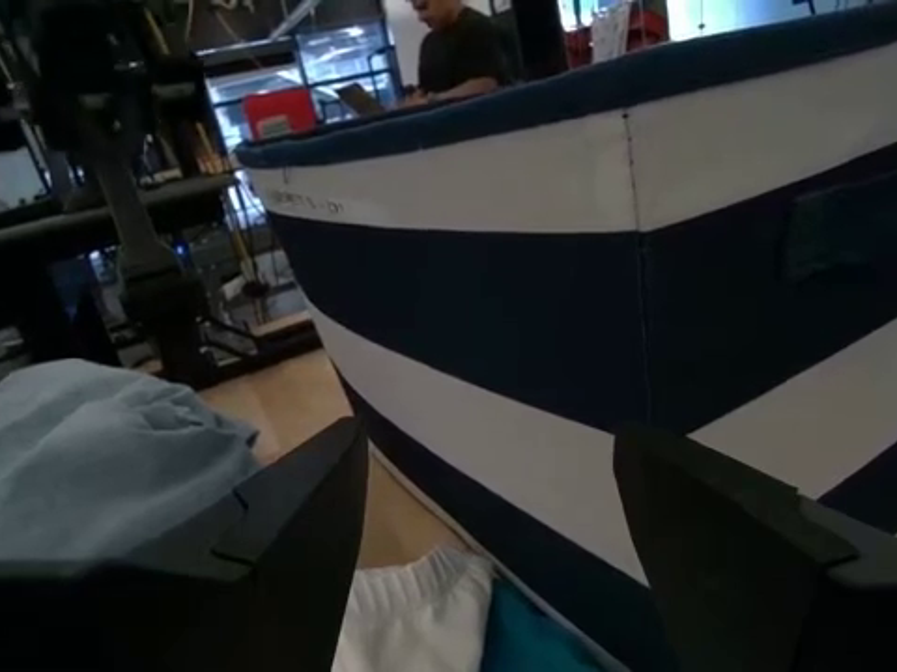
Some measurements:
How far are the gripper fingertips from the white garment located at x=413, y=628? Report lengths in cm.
20.4 centimeters
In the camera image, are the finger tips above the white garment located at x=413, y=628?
yes
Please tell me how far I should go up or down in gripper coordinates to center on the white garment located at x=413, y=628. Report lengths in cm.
down by 16.6 centimeters
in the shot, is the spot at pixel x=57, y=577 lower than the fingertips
yes
